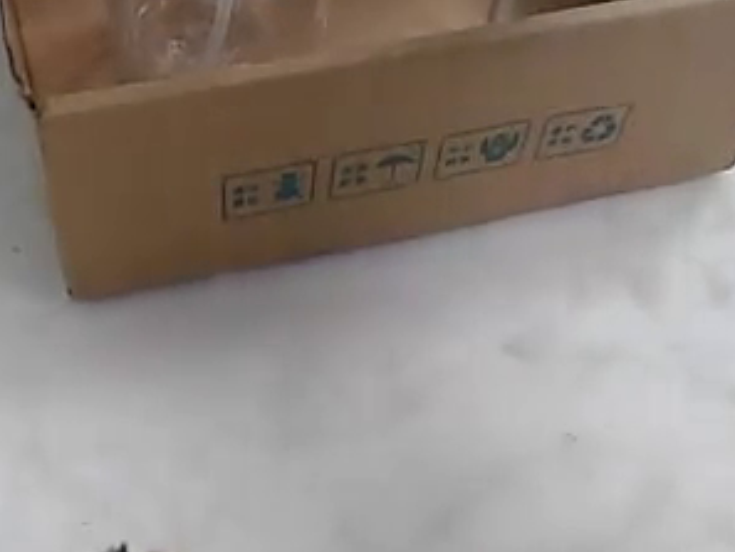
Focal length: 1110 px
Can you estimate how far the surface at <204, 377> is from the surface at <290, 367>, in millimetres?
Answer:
Around 19 mm, point to point.
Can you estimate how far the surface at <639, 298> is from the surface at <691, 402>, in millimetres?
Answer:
Around 27 mm, point to point.
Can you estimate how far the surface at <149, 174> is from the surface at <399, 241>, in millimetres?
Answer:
Around 67 mm, point to point.
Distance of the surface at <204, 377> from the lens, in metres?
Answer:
It's roughly 0.234 m from the lens.
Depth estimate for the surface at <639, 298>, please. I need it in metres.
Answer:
I'd estimate 0.257 m.
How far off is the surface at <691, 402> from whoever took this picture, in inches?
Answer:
That's 9.5 in.
